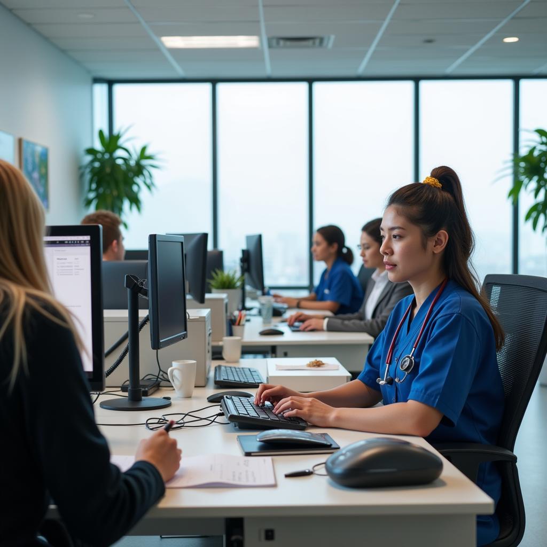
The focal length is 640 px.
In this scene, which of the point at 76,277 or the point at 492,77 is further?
the point at 492,77

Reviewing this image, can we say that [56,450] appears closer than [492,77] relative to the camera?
Yes

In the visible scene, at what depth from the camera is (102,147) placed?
625 cm

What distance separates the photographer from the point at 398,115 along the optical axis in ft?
22.4

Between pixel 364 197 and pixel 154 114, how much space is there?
2433 millimetres

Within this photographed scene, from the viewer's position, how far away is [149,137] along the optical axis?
680cm

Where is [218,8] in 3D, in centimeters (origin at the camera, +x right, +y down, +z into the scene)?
(-41, -198, 476)

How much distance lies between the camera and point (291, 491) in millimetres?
1149

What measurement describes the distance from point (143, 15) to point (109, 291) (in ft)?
10.5

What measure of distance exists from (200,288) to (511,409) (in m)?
1.36

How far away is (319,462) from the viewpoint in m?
1.31

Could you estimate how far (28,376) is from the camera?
888mm

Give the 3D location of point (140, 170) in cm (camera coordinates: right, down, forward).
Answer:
(-131, -101, 625)

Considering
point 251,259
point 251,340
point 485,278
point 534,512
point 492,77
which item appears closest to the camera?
point 485,278

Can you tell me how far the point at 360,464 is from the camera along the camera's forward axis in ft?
3.74

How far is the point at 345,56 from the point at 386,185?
1.51m

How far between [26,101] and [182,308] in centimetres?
381

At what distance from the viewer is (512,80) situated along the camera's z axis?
676 centimetres

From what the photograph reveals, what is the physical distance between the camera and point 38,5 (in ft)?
15.3

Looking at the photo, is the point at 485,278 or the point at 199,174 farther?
the point at 199,174

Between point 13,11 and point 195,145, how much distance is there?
2.42 metres

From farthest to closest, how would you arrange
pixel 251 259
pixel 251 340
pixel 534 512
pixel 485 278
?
pixel 251 259 → pixel 251 340 → pixel 534 512 → pixel 485 278

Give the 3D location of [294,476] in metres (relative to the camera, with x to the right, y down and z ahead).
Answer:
(0.04, 0.39, 1.22)
